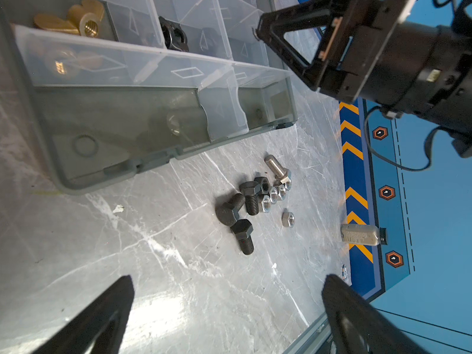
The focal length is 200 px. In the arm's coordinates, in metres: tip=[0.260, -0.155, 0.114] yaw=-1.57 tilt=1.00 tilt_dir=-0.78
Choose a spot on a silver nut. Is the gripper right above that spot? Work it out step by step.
Silver nut: at (288, 219)
Going straight down, the gripper lands at: (134, 256)
Gap right in the image ~ 0.250 m
Gap up in the image ~ 0.019 m
Image right, in the arm's axes = (cos(yaw), sin(yaw)) = (cos(-1.57), sin(-1.57)) = (0.001, -1.000)
Image up, in the arm's axes = (-sin(yaw), cos(yaw)) = (1.000, 0.001)
Move = gap right * image right + gap up * image up = 0.250 * (0.001, -1.000) + 0.019 * (1.000, 0.001) = (0.019, -0.250) m
Goal = tip + move = (0.260, -0.155) + (0.019, -0.250) = (0.279, -0.405) m
Distance to move = sqrt(0.019**2 + (-0.250)**2) = 0.251 m
Lined up (within 0.02 m)? 0.251 >= 0.02, so no
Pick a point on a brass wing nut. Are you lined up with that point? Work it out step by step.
Brass wing nut: at (85, 15)
Going straight down, the gripper lands at: (134, 256)
Gap right in the image ~ -0.054 m
Gap up in the image ~ 0.156 m
Image right, in the arm's axes = (cos(yaw), sin(yaw)) = (cos(-1.57), sin(-1.57)) = (0.001, -1.000)
Image up, in the arm's axes = (-sin(yaw), cos(yaw)) = (1.000, 0.001)
Move = gap right * image right + gap up * image up = -0.054 * (0.001, -1.000) + 0.156 * (1.000, 0.001) = (0.156, 0.054) m
Goal = tip + move = (0.260, -0.155) + (0.156, 0.054) = (0.416, -0.101) m
Distance to move = sqrt(0.156**2 + 0.054**2) = 0.165 m
Lined up (within 0.02 m)? 0.165 >= 0.02, so no
